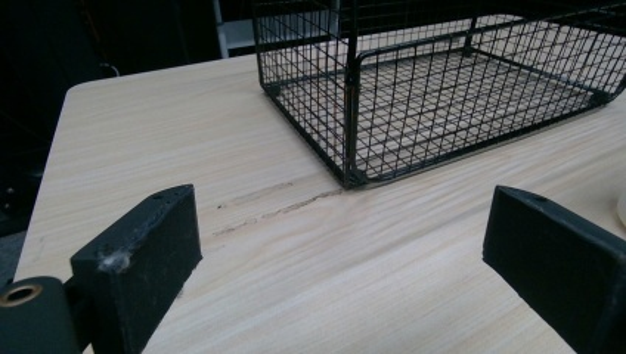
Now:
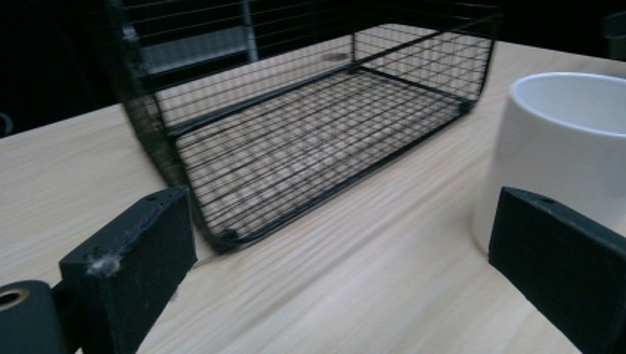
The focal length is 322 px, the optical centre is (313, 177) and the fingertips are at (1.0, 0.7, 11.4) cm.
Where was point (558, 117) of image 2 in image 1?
out of view
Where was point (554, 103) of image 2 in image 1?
out of view
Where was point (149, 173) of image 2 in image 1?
[273, 114]
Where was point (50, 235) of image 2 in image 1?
[191, 151]
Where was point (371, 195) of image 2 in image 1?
[495, 164]
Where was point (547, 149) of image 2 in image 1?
out of view
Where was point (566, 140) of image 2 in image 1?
out of view
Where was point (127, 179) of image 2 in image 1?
[254, 116]
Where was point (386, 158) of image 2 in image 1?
[511, 133]
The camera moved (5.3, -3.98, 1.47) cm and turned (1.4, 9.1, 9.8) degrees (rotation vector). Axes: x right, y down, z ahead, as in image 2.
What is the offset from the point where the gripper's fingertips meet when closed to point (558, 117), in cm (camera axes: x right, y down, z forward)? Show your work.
In image 1: out of view, so can't triangulate
Depth ≈ 18.9 cm
Right of the camera ≈ 14.6 cm
Down from the camera ≈ -3.6 cm
Offset = (right, down, depth) - fingertips = (14.6, -3.6, 18.9) - (1.0, 0.7, 11.4) = (13.6, -4.3, 7.5) cm
Between the fingers? no
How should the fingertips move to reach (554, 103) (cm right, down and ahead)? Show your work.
In image 1: out of view, so can't triangulate
Depth ≈ 18.6 cm
Right of the camera ≈ 14.1 cm
Down from the camera ≈ -4.3 cm
Offset = (right, down, depth) - fingertips = (14.1, -4.3, 18.6) - (1.0, 0.7, 11.4) = (13.1, -5.0, 7.2) cm
Between the fingers? no
